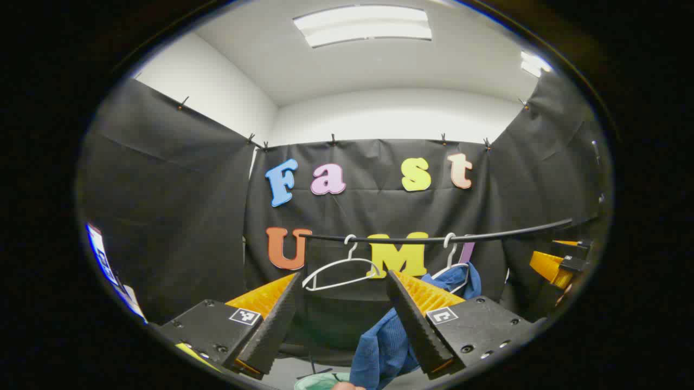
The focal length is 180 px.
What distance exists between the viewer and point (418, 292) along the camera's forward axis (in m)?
0.10

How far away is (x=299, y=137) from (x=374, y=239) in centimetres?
155.7

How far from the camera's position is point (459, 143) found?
2.948 feet

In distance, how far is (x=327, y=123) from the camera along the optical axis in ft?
5.32

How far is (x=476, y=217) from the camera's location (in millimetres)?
753

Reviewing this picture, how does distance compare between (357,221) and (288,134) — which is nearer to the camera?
(357,221)

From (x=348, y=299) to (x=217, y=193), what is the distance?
935mm

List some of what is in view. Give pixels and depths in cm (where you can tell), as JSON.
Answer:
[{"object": "laundry hamper", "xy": [320, 382]}, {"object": "rail", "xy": [434, 240], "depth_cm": 32.5}, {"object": "empty white hanger", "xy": [339, 271]}]

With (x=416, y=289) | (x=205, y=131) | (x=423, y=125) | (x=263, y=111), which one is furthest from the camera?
(x=263, y=111)

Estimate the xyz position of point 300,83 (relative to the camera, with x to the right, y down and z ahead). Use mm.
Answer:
(-543, -1585, 1612)

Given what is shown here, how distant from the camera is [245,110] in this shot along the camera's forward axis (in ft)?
4.60

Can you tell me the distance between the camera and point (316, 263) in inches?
33.25

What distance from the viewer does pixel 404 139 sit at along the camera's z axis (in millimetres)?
978

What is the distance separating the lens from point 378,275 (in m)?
0.74

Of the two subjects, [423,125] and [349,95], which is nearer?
[423,125]

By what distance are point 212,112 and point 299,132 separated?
96.0 cm

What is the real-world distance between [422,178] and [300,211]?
0.71 m

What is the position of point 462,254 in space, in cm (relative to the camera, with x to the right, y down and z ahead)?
(60.2, 32.7, 69.9)
